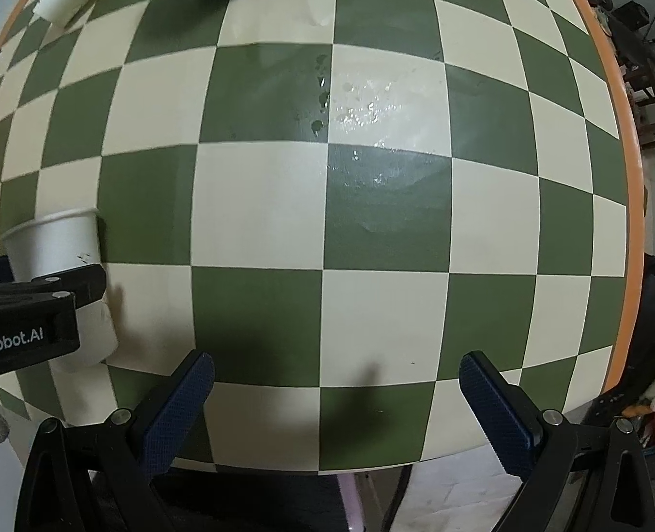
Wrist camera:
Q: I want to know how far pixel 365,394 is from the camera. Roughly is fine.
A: Depth: 20 centimetres.
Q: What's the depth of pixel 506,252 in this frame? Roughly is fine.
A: I'd say 20 centimetres.
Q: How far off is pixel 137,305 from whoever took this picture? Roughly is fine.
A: It's 18 centimetres away.
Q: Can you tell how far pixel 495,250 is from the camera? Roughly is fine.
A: Somewhere near 20 centimetres.
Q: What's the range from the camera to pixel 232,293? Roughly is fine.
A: The depth is 19 centimetres.
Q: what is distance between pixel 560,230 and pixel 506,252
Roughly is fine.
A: I get 7 centimetres.
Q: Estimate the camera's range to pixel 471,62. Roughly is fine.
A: About 18 centimetres from the camera.
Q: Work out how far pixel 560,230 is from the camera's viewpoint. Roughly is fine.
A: Maybe 20 centimetres.
